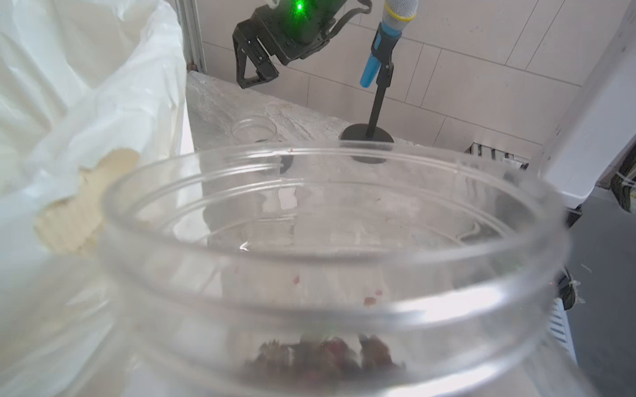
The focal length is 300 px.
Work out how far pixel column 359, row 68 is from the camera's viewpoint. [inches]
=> About 27.0 inches from the camera.
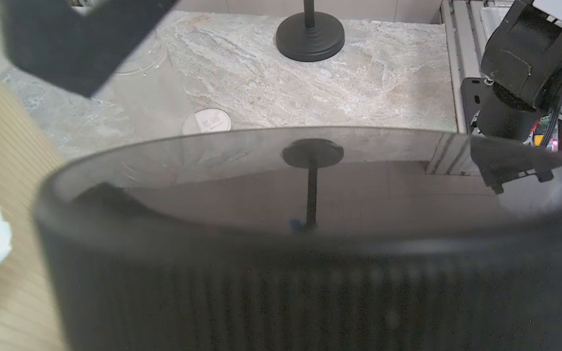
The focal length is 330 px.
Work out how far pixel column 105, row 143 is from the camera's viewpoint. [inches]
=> About 18.4 inches from the camera.
